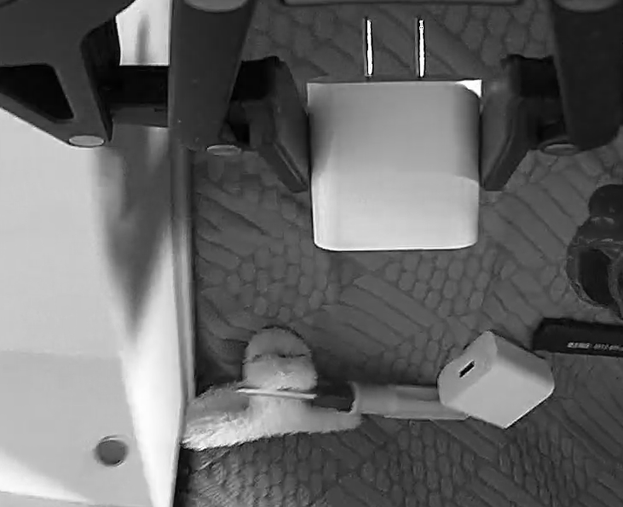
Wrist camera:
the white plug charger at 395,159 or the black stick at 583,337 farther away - The black stick.
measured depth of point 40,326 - 36.1 cm.
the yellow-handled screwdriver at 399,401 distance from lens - 37.1 cm.
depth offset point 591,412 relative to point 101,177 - 23.3 cm.
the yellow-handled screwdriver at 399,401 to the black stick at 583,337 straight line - 12.1 cm.
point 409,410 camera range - 37.5 cm.
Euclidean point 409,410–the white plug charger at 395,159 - 28.3 cm.
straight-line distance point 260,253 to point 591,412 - 26.1 cm.
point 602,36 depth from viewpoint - 6.3 cm.
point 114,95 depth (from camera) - 9.3 cm.
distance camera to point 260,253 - 32.9 cm.
